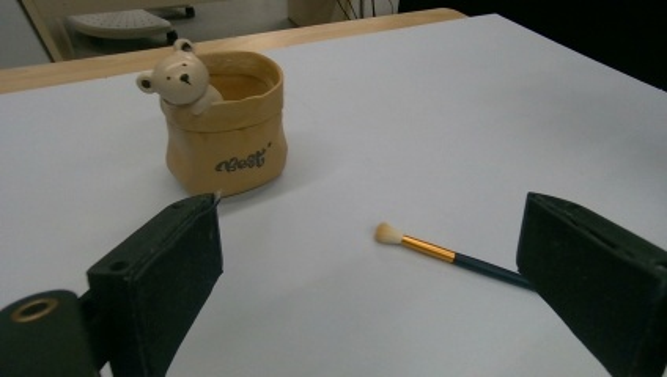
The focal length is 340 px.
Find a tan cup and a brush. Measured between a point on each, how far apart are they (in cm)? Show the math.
Tan cup: at (228, 143), depth ≈ 21.1 cm
Brush: at (390, 236), depth ≈ 22.7 cm
Offset across the image ≈ 11.9 cm
Depth offset = 22.7 − 21.1 = 1.6 cm
Straight-line distance = √(offset across the image² + depth offset²) = √(11.9² + 1.6²) = 12.0 cm
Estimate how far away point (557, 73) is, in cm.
44.3
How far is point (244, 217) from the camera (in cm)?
23.6
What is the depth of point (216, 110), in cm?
19.5
